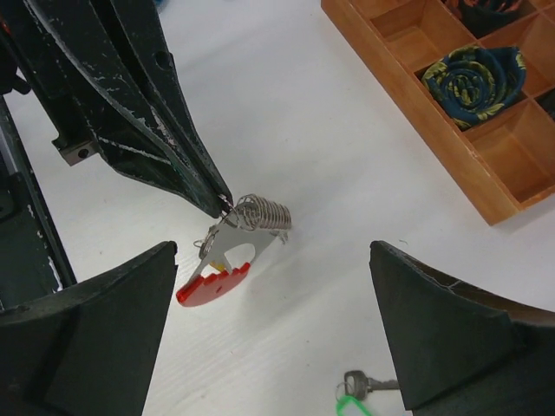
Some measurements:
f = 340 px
Point <455, 374> has a depth from the camera of 80 millimetres.
Point <501, 354> has a depth from the camera of 64 millimetres.
Point <97, 145> has a depth from the camera of 188 millimetres.
Point <477, 27> has a depth from the camera of 359 millimetres.
